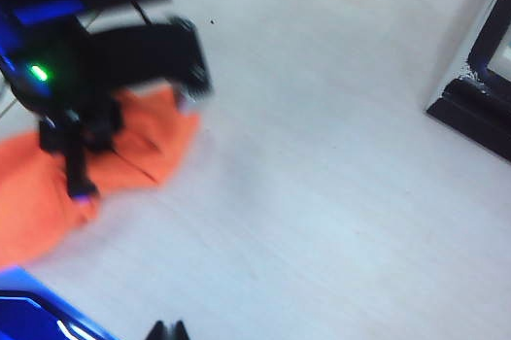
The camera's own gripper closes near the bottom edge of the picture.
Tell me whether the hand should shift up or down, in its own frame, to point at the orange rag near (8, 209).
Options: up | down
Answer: down
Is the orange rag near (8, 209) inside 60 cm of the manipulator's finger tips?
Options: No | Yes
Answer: Yes
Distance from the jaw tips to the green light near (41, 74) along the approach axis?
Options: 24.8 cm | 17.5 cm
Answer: 17.5 cm
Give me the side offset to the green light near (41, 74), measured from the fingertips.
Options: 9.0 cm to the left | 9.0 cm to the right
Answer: 9.0 cm to the left
